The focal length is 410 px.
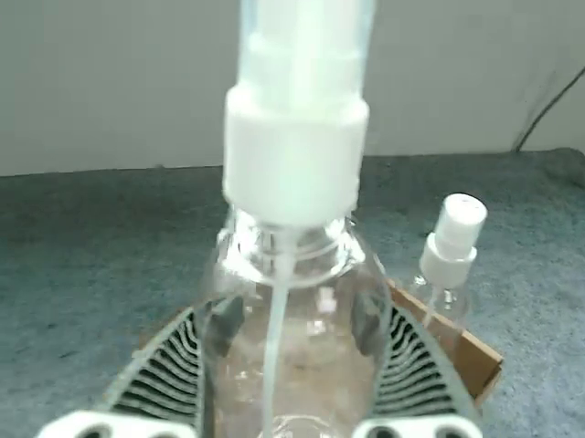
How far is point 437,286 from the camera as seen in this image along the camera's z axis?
0.662 ft

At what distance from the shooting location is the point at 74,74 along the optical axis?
380 mm

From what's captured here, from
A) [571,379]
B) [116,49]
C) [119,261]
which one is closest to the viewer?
[571,379]

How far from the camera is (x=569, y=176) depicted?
0.465 meters

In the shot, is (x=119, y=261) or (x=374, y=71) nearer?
(x=119, y=261)

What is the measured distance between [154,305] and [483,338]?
0.792ft

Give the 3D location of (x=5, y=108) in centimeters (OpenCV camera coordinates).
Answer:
(-28.1, -10.5, 38.7)

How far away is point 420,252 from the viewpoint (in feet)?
1.181

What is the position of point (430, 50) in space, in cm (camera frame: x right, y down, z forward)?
(13.2, -17.5, 42.8)

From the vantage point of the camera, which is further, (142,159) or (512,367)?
(142,159)

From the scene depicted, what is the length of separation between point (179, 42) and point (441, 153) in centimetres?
30.7

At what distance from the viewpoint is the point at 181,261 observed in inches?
13.24

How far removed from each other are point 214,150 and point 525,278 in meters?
0.325

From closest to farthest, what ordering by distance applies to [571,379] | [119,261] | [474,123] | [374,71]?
[571,379] < [119,261] < [374,71] < [474,123]

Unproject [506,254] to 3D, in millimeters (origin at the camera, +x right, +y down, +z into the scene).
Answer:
(179, 31, 366)

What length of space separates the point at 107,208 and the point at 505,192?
1.295ft

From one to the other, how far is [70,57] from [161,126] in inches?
3.79

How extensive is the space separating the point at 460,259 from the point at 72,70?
37.4 cm

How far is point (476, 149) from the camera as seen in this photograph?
1.646 ft

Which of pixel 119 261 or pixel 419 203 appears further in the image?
pixel 419 203

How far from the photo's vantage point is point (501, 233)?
38.7 cm

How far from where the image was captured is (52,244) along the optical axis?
1.123 ft

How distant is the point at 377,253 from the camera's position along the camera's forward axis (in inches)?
14.02
